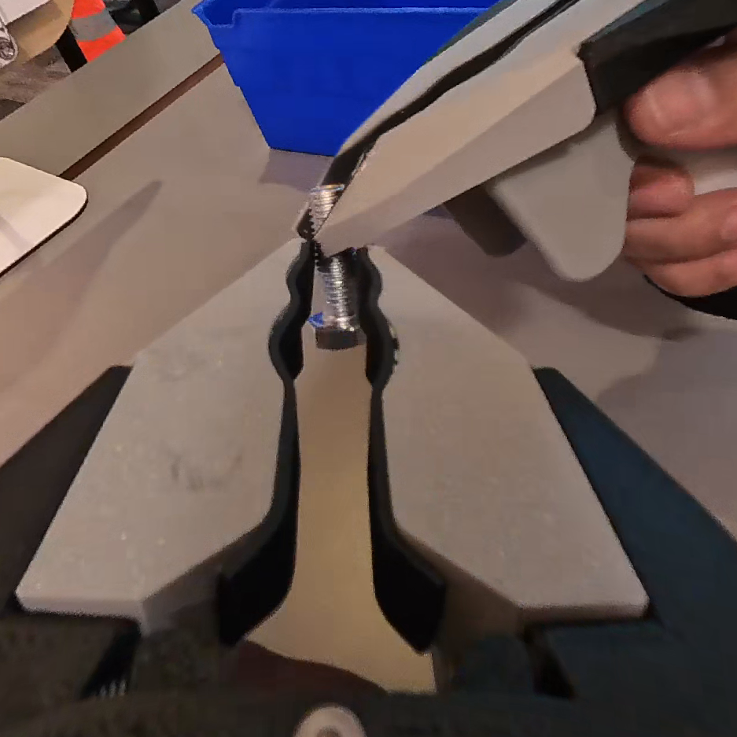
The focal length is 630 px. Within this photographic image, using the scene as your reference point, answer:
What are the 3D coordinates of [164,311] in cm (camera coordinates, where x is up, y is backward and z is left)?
(3.5, -34.4, 11.5)

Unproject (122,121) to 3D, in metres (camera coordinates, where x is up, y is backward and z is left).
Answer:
(0.212, -0.502, 0.210)

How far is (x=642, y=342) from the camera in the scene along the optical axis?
27.2cm

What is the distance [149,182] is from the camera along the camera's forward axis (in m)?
0.430

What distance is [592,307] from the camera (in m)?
0.288

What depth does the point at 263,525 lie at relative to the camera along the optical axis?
0.073 meters

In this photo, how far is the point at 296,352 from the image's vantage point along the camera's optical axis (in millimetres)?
112

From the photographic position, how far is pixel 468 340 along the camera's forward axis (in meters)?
0.102

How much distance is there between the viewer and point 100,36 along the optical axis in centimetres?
165.2

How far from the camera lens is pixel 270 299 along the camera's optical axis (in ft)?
0.357

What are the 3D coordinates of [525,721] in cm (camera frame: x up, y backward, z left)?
(-2.8, -5.5, -1.2)

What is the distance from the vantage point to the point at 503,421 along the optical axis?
0.088 meters
